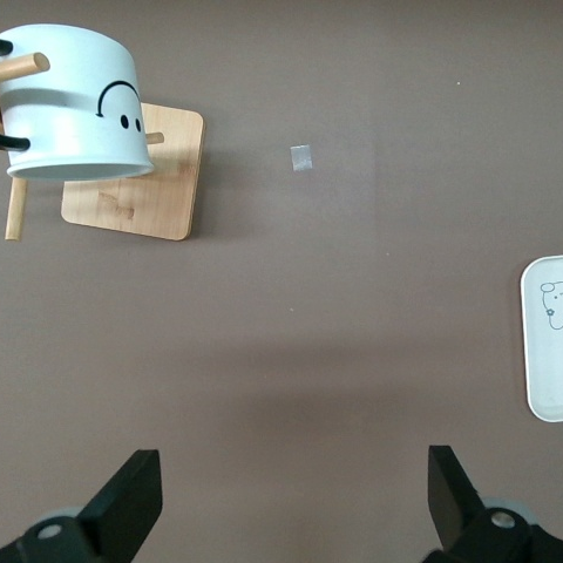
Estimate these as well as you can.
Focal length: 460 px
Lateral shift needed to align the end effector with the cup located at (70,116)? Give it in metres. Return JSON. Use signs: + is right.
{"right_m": -0.149}
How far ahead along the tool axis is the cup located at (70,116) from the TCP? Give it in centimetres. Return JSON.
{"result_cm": 13.1}
